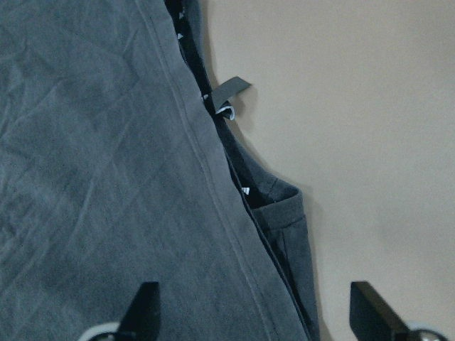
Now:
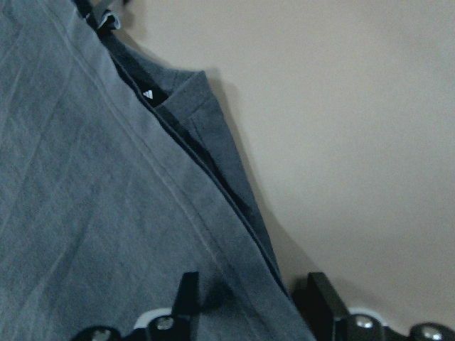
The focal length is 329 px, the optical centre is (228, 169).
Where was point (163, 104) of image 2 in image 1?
[260, 209]
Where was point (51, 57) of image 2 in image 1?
[164, 123]
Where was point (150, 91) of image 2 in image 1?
[248, 188]
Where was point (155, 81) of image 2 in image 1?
[255, 181]
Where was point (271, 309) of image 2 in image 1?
out of view
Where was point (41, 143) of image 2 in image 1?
[139, 199]
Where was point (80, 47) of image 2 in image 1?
[194, 128]
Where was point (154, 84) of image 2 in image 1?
[253, 183]
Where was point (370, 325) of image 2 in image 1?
on the gripper
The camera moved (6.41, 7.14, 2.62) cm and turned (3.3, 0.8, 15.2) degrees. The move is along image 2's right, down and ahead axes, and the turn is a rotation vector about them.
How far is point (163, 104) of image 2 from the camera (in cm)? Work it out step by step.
In image 1: (260, 209)
Lens distortion: small
Without the rotation = (260, 209) rotated by (-3.3, -0.8, -15.2) degrees = (268, 219)
Disparity in y = 219 - 104 = 115 px
Pixels from centre = 219 - 169 = 50 px
Depth = (focal length · move down - pixels from centre · move ahead) / disparity = (329 · 7.14 - 50 · 2.62) / 115 = (2349.06 - 131) / 115 = 2218.06 / 115 = 19.3 cm
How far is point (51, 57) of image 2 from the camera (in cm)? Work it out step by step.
In image 1: (164, 123)
Lens distortion: small
Without the rotation = (164, 123) rotated by (-3.3, -0.8, -15.2) degrees = (152, 161)
Disparity in y = 161 - 57 = 104 px
Pixels from centre = 161 - 169 = -8 px
Depth = (focal length · move down - pixels from centre · move ahead) / disparity = (329 · 7.14 - (-8) · 2.62) / 104 = (2349.06 - (-20.96)) / 104 = 2370.02 / 104 = 22.8 cm
